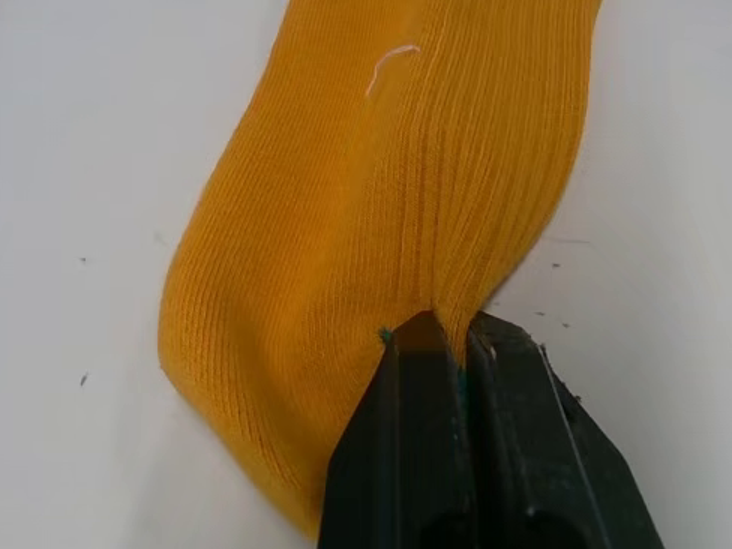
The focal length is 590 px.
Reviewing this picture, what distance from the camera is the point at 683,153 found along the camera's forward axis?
0.108 m

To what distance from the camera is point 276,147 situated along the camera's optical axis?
12.1 centimetres

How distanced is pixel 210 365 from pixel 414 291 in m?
0.034

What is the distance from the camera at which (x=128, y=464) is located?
0.344 ft

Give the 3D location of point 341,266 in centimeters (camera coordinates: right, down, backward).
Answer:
(-0.4, -0.1, -10.0)

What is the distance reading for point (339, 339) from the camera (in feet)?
0.311

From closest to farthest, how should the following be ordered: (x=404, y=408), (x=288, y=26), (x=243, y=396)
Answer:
(x=404, y=408)
(x=243, y=396)
(x=288, y=26)

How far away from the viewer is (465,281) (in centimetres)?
9.5

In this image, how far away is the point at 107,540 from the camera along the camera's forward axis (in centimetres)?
9.9

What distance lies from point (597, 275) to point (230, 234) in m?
0.066

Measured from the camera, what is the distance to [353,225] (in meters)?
0.103

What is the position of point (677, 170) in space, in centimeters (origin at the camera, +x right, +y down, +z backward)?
(5.8, -1.9, -10.7)

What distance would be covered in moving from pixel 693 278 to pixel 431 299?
0.045 metres

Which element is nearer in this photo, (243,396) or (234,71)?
(243,396)

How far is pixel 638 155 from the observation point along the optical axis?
0.358 feet

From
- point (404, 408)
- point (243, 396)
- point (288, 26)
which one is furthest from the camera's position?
point (288, 26)

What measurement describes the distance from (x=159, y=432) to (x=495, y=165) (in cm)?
7.5

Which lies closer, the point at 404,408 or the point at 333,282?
the point at 404,408

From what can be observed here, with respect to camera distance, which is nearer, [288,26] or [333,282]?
[333,282]

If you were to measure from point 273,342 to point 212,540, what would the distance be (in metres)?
0.032

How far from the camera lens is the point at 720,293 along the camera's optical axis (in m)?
0.095

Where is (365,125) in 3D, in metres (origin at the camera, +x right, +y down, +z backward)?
(0.000, -0.030, -0.117)
